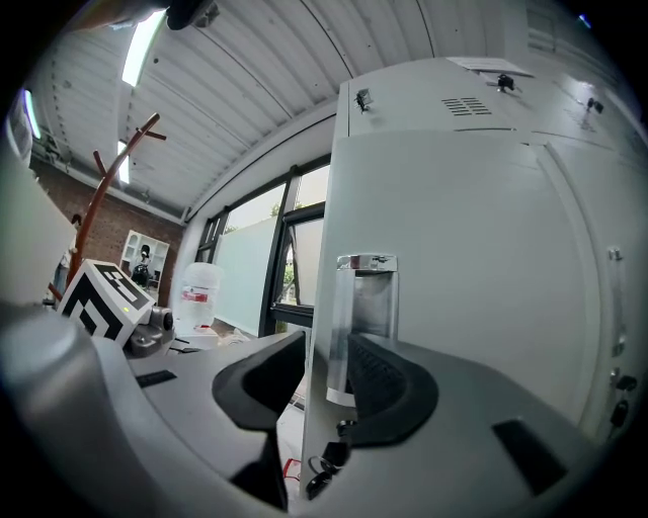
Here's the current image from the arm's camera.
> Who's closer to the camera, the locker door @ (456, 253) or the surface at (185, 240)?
The locker door @ (456, 253) is closer to the camera.
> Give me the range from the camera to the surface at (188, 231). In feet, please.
It's 8.6 feet away.
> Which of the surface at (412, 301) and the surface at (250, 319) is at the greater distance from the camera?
It would be the surface at (250, 319).
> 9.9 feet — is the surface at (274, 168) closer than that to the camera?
Yep
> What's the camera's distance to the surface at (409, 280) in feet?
Somewhere near 0.4 feet.
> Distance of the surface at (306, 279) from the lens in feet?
Its depth is about 4.1 feet.
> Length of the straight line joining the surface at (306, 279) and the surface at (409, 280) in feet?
Somewhere around 3.8 feet.
